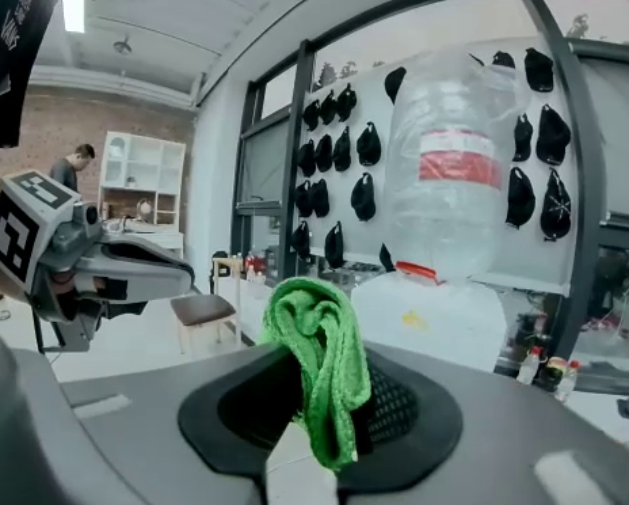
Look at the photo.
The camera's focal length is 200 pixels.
the dispenser at pixel (442, 314) range from camera ... 12.0 inches.
which farther the spot at (170, 137) vs the spot at (484, 160) ... The spot at (170, 137).
estimated depth of the spot at (315, 247) ... 56.9 inches.
camera depth of the spot at (373, 230) ... 44.4 inches.
range to the spot at (334, 118) ... 48.7 inches.
